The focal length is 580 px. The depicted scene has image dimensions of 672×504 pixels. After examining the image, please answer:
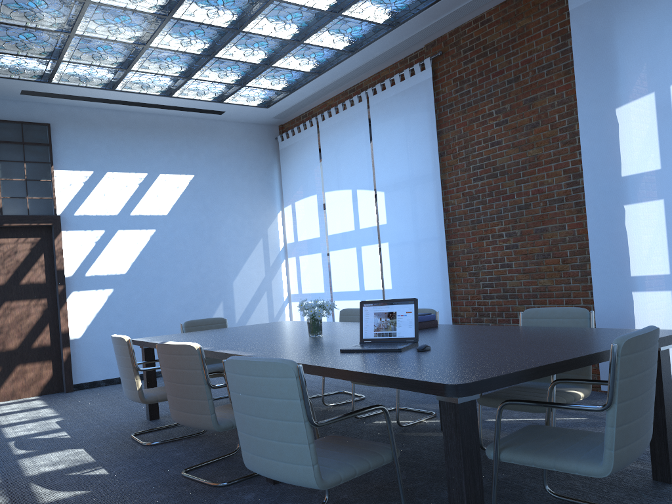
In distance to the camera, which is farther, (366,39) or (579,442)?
(366,39)

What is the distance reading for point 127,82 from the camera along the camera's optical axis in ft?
24.7

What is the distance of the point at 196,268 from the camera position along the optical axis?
360 inches

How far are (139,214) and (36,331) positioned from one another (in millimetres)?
2160

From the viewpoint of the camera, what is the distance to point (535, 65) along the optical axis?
580 cm

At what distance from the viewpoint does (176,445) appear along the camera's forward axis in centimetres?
474

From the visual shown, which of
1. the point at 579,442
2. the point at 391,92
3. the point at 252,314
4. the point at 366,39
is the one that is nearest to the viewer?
the point at 579,442

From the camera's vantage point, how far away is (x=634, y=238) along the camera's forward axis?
5002 millimetres

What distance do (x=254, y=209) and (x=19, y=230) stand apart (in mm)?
3529

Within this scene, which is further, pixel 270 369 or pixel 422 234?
pixel 422 234

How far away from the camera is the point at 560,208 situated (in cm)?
567

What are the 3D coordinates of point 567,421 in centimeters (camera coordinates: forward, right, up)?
(451, 180, -114)

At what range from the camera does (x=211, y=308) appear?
9245 millimetres

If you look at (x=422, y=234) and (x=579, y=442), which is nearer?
(x=579, y=442)

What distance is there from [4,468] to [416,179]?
5.21m

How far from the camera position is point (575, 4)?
5323 mm

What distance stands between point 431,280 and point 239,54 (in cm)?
356

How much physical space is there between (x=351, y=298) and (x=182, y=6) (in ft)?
14.6

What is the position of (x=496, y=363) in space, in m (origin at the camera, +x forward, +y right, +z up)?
(2.56, 0.71, -0.39)

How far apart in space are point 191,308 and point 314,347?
18.6ft

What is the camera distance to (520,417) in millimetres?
4763

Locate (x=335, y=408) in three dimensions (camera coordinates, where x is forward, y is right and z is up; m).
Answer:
(5.63, -0.01, -1.29)

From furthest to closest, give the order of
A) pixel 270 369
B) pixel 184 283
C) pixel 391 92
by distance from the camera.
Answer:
pixel 184 283, pixel 391 92, pixel 270 369
